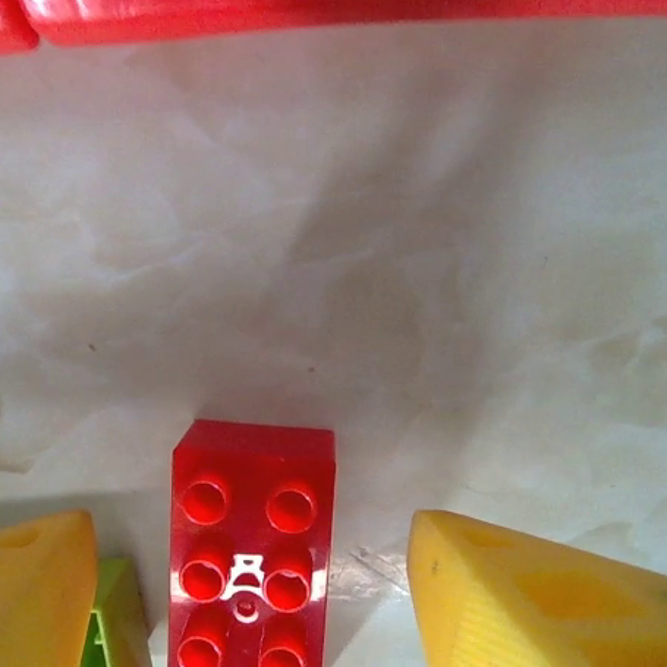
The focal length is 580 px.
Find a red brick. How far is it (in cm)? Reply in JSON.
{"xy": [252, 543], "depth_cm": 11.0}
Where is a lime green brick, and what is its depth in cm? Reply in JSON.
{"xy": [120, 616], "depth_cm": 12.6}
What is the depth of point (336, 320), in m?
0.123
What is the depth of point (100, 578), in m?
0.129
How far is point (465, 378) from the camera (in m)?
0.121
